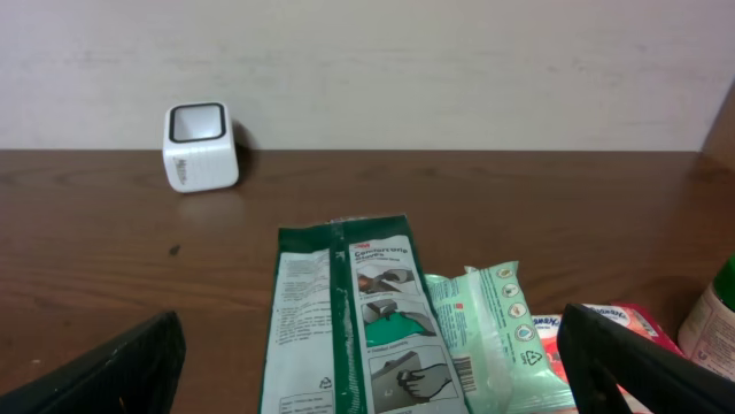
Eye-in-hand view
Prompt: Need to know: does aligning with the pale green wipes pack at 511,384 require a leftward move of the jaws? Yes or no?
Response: No.

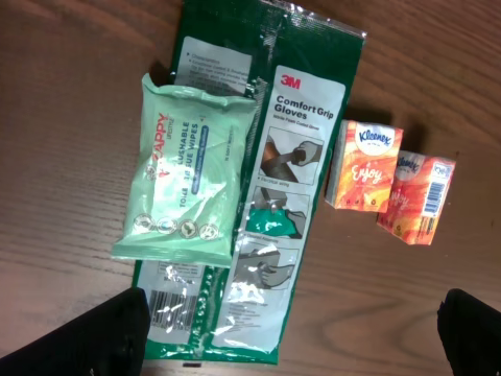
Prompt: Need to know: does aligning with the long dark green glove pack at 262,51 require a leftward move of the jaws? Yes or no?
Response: Yes.

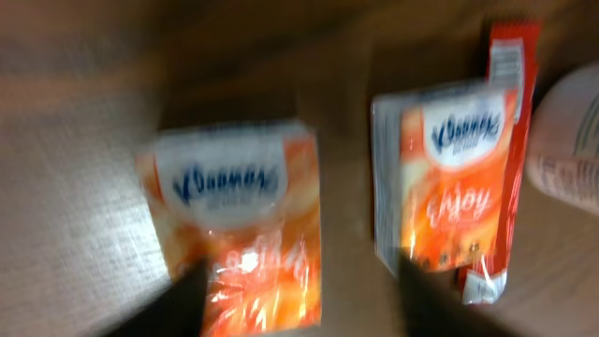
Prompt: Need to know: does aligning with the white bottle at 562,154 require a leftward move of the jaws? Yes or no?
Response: No.

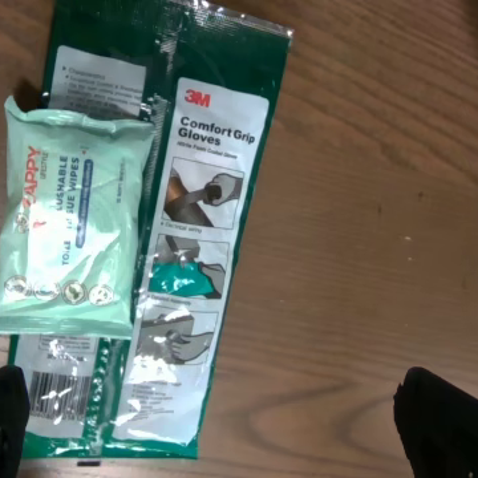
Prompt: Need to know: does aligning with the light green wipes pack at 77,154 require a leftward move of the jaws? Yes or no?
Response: Yes.

